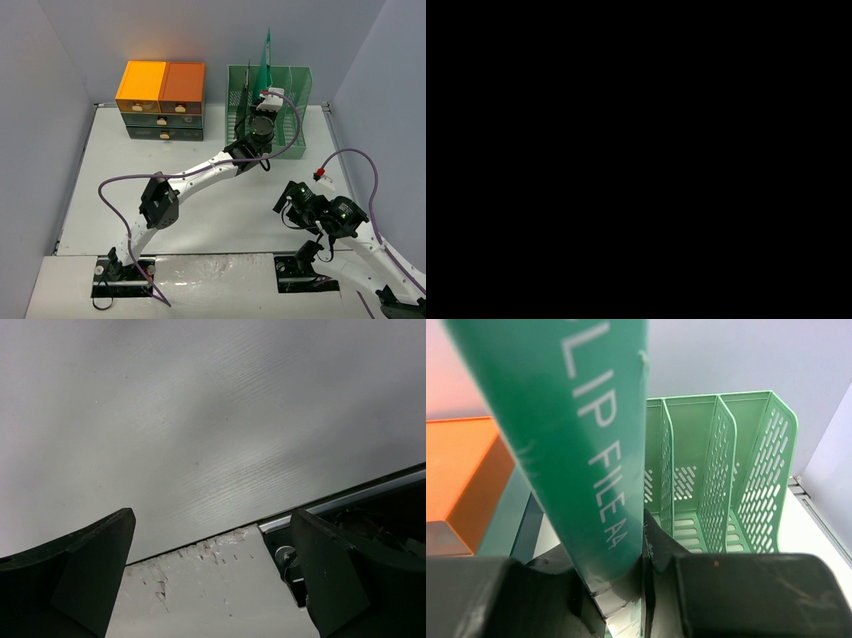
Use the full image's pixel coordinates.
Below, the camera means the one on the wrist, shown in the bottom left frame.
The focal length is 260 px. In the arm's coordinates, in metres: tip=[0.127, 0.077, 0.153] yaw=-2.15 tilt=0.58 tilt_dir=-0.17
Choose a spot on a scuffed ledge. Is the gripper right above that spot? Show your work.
Scuffed ledge: at (219, 584)
Where the gripper would land: (247, 452)
Error right in the picture: about -0.031 m
Error up in the picture: about -0.185 m
Picture right, in the arm's axes = (cos(yaw), sin(yaw)) = (cos(-2.15), sin(-2.15)) = (-0.547, -0.837)
Picture up, in the arm's axes = (-sin(yaw), cos(yaw)) = (0.837, -0.547)
Move = error right * picture right + error up * picture up = -0.031 * (-0.547, -0.837) + (-0.185) * (0.837, -0.547) = (-0.138, 0.127) m
New position = tip + move = (0.127, 0.077) + (-0.138, 0.127) = (-0.011, 0.204) m
Length of the move = sqrt((-0.138)^2 + 0.127^2) = 0.188 m
Lined up (within 0.02 m)? 0.188 >= 0.02, so no
